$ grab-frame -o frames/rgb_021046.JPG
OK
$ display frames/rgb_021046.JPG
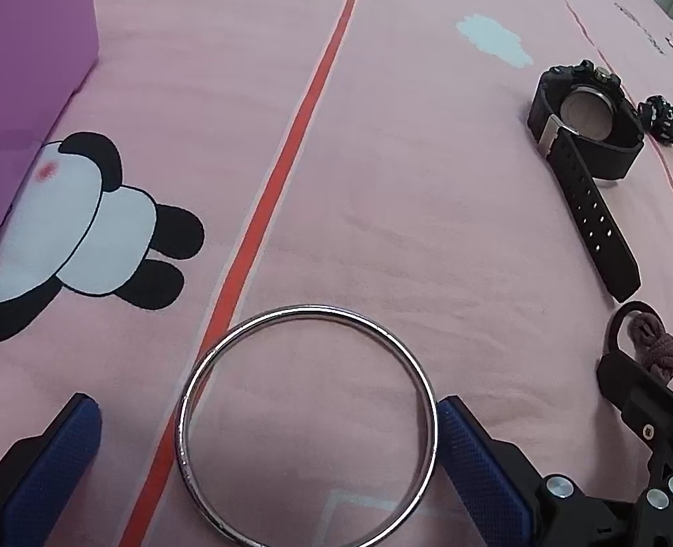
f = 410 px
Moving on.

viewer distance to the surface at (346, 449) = 10 cm
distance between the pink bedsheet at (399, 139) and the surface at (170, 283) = 11 cm
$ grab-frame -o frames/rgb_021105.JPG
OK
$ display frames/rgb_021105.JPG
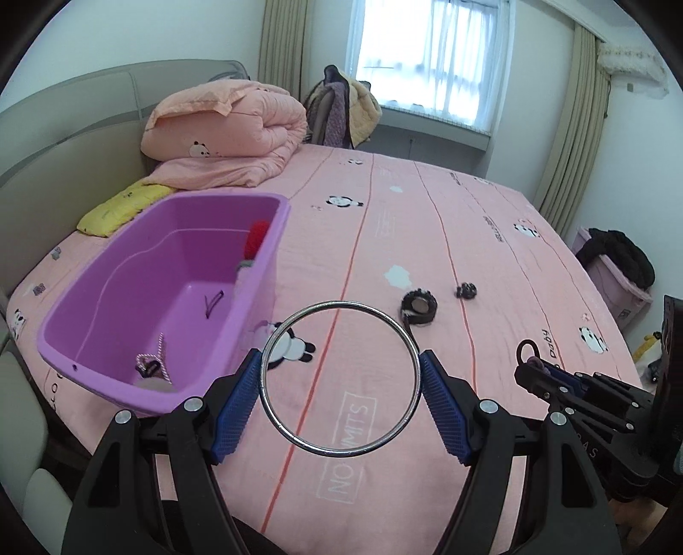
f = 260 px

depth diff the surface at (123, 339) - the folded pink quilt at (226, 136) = -51 cm
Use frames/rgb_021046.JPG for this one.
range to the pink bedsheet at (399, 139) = 16 cm
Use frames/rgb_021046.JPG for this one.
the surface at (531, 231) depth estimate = 15 cm
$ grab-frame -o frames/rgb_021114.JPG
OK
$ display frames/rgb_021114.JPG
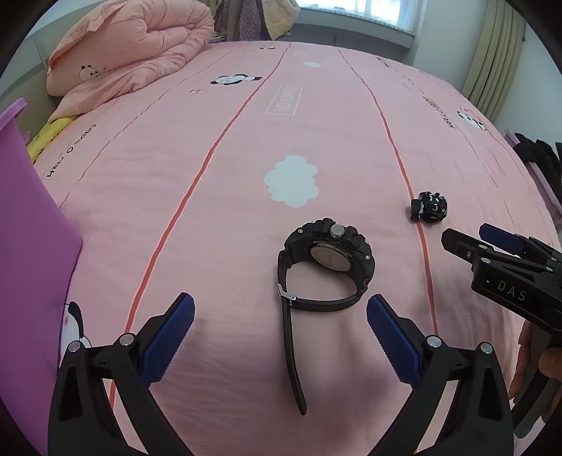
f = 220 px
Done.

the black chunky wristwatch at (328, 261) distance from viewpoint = 16 cm
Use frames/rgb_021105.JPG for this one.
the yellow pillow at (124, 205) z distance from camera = 67 cm
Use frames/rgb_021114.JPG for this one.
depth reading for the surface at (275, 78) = 42 cm
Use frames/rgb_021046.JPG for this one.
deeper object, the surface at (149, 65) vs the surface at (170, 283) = The surface at (149, 65)
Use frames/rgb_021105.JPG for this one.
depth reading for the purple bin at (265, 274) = 25 cm
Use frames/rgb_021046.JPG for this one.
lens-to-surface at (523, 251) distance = 15 cm
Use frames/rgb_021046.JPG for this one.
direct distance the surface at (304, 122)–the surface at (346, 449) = 12 cm
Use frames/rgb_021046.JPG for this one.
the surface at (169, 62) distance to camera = 17 cm
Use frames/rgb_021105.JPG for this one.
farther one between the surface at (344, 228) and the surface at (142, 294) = The surface at (344, 228)
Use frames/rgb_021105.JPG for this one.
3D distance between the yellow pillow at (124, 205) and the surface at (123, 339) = 72 cm
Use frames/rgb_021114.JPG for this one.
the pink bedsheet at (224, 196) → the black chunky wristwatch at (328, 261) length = 12 cm
